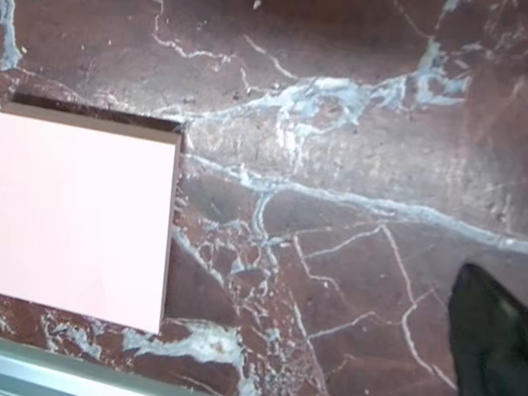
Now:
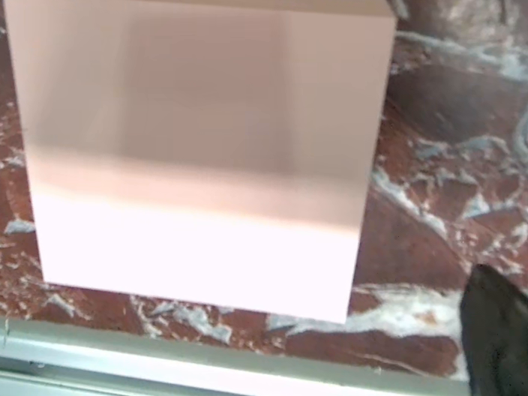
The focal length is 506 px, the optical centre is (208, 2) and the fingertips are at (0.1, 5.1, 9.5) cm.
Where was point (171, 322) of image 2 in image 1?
[64, 340]
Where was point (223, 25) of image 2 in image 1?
[98, 141]
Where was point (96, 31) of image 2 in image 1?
[38, 138]
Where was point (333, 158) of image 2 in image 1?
[147, 230]
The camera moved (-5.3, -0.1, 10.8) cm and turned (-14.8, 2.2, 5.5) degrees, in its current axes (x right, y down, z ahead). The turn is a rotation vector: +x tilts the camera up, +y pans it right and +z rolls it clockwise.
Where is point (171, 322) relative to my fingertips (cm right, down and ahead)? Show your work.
In image 1: (64, 340)
Lens distortion: small
Corrected for the turn = (64, 340) rotated by (14.8, -2.2, -5.5) degrees = (86, 189)
Shift in y = 189 − 322 = -133 px
Pixels from centre = 189 − 2 = 187 px
Depth = (focal length × move down − pixels from centre × move ahead) ÷ shift = (506 × (-0.1) − 187 × 10.8) ÷ (-133) = (-50.6 − 2019.6) ÷ (-133) = -2070.2 ÷ (-133) = 15.6 cm
Right of the camera ≈ -1.1 cm
Down from the camera ≈ 9.2 cm
From the fingertips = (right, down, depth) − fingertips = (-1.1, 9.2, 15.6) − (0.1, 5.1, 9.5) = (-1.2, 4.1, 6.1) cm
Between the fingers? no
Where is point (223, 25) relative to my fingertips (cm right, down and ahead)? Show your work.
In image 1: (98, 141)
Lens distortion: small
Corrected for the turn = (98, 141) rotated by (14.8, -2.2, -5.5) degrees = (89, 18)
Shift in x = 89 − 223 = -134 px
Pixels from centre = 89 − 208 = -119 px
Depth = (focal length × move right − pixels from centre × move ahead) ÷ shift = (506 × (-5.3) − (-119) × 10.8) ÷ (-134) = (-2681.8 − (-1285.2)) ÷ (-134) = -1396.6 ÷ (-134) = 10.4 cm
Right of the camera = (x − centre x) × depth ÷ focal length = (223 − 208) × 10.4 ÷ 506 = 0.3 cm
Down from the camera = (y − centre y) × depth ÷ focal length = (25 − 2) × 10.4 ÷ 506 = 0.5 cm
From the fingertips = (right, down, depth) − fingertips = (0.3, 0.5, 10.4) − (0.1, 5.1, 9.5) = (0.2, -4.6, 0.9) cm
Between the fingers? no
